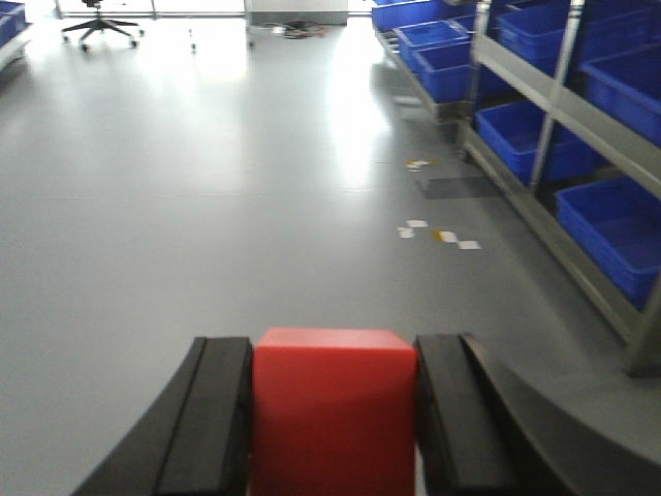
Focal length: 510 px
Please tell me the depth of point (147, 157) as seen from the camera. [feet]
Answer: 7.9 feet
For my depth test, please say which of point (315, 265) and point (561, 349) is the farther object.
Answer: Point (315, 265)
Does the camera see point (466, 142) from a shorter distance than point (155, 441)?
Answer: No
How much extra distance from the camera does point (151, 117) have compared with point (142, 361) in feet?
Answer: 4.6 feet
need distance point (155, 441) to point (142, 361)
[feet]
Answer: 4.7 feet
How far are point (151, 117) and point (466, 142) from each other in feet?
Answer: 5.5 feet
